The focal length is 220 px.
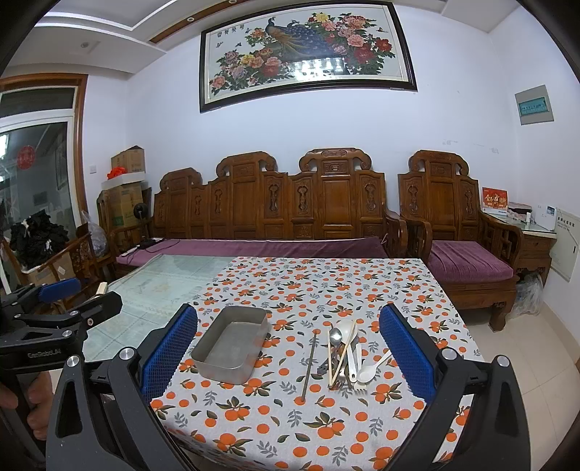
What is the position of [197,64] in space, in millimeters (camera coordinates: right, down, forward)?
(-874, -1726, 1480)

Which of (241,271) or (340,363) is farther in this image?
(241,271)

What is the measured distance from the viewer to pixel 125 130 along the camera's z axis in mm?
1888

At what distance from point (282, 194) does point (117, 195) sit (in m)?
1.592

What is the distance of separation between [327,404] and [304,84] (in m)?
1.843

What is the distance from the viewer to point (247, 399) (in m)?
0.340

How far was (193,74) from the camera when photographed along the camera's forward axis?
1526mm

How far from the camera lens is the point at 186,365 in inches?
16.30

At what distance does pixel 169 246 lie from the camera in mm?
1672

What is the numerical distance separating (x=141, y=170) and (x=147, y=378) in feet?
8.387

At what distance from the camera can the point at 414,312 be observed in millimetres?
533

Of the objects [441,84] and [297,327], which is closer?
[297,327]

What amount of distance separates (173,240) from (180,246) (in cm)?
30.2

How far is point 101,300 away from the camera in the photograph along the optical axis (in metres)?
0.116

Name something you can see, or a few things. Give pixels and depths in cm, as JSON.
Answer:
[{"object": "metal spoon", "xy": [335, 335], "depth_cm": 47.1}, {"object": "single metal chopstick", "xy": [309, 364], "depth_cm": 41.8}, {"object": "empty grey metal tin", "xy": [232, 344], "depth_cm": 48.6}]

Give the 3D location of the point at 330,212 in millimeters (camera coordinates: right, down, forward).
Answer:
(296, -223, 1545)

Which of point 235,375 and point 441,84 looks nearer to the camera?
point 235,375

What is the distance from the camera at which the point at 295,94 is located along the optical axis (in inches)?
56.25
